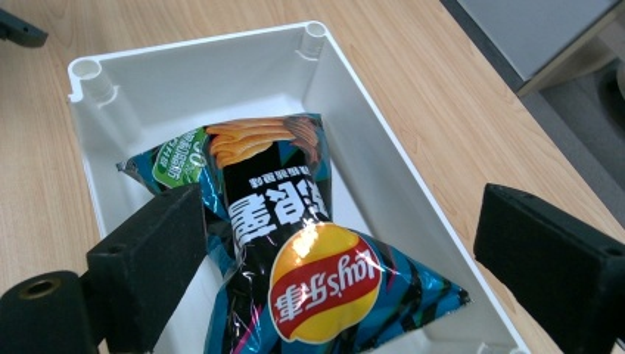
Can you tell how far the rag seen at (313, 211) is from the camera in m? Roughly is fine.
no rag visible
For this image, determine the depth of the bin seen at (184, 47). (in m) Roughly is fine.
0.23 m
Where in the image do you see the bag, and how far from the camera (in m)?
(325, 291), 0.15 m
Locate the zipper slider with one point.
not in the image
